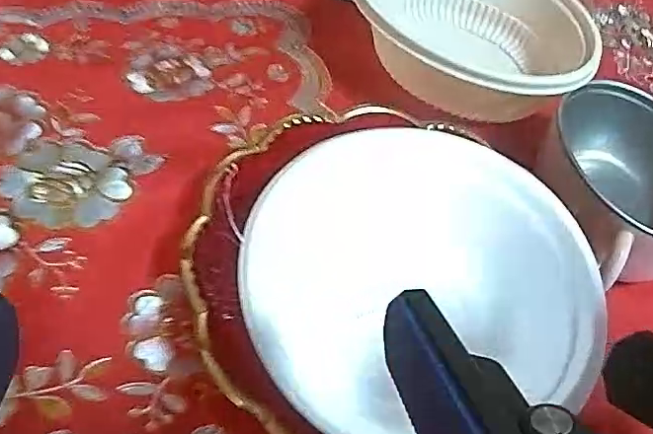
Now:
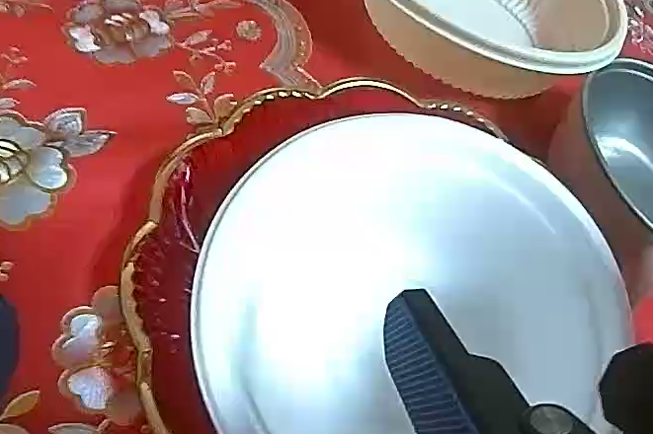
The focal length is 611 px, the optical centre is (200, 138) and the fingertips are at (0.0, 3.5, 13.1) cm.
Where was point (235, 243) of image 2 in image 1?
[271, 235]
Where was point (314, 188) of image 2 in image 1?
[334, 187]
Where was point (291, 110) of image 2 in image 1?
[315, 132]
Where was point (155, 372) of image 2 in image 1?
[213, 337]
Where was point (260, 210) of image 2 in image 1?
[291, 208]
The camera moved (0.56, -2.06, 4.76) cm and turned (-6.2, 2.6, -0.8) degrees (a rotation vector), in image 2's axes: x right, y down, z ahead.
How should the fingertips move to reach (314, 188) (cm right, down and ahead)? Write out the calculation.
In image 1: (334, 187)
Lens distortion: small
With the camera's turn undone = (334, 187) rotated by (6.2, -2.6, 0.8) degrees = (305, 122)
Shift in y = 122 - 188 = -66 px
Pixels from centre = 122 - 138 = -16 px
Depth = (focal length * move down - pixels from centre * move ahead) / shift = (611 * (-2.06) - (-16) * 4.76) / (-66) = (-1258.66 - (-76.16)) / (-66) = -1182.5 / (-66) = 17.9 cm
Right of the camera = (x - centre x) * depth / focal length = (314 - 200) * 17.9 / 611 = 3.3 cm
Down from the camera = (y - centre y) * depth / focal length = (188 - 138) * 17.9 / 611 = 1.5 cm
Offset = (right, down, depth) - fingertips = (3.3, 1.5, 17.9) - (0.0, 3.5, 13.1) = (3.3, -2.0, 4.8) cm
Between the fingers? no
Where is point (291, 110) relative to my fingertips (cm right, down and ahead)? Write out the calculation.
In image 1: (315, 132)
Lens distortion: small
With the camera's turn undone = (315, 132) rotated by (6.2, -2.6, 0.8) degrees = (288, 67)
Shift in y = 67 - 110 = -43 px
Pixels from centre = 67 - 138 = -71 px
Depth = (focal length * move down - pixels from centre * move ahead) / shift = (611 * (-2.06) - (-71) * 4.76) / (-43) = (-1258.66 - (-337.96)) / (-43) = -920.7 / (-43) = 21.4 cm
Right of the camera = (x - centre x) * depth / focal length = (291 - 200) * 21.4 / 611 = 3.2 cm
Down from the camera = (y - centre y) * depth / focal length = (110 - 138) * 21.4 / 611 = -1.0 cm
Offset = (right, down, depth) - fingertips = (3.2, -1.0, 21.4) - (0.0, 3.5, 13.1) = (3.2, -4.5, 8.3) cm
Between the fingers? no
